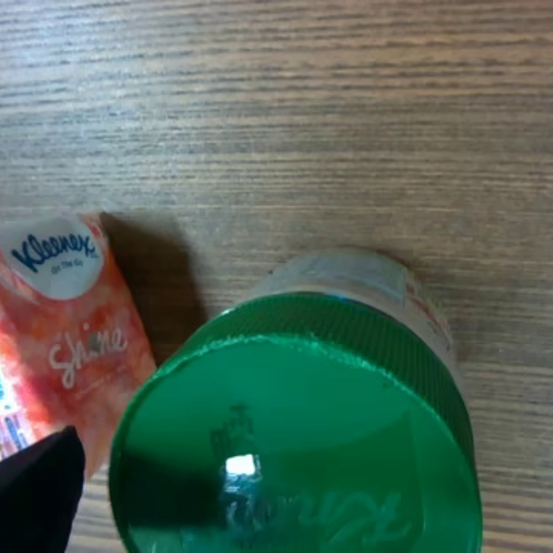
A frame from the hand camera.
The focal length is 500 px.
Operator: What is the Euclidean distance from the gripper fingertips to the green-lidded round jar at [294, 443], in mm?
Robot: 16 millimetres
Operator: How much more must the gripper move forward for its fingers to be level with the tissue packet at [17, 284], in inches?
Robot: 1.7 inches
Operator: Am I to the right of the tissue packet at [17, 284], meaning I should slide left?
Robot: Yes
